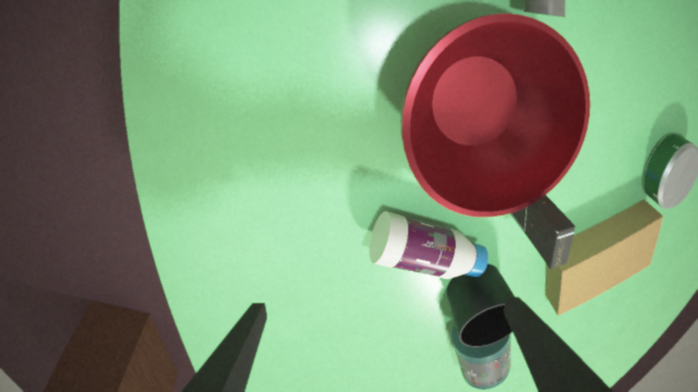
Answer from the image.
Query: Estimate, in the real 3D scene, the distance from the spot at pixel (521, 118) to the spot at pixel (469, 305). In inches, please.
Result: 6.8
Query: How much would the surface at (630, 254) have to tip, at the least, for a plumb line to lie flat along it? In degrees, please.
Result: 90
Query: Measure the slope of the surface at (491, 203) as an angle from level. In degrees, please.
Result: 81
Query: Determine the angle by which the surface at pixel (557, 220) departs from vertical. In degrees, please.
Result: 0
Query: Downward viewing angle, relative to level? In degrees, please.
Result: 59
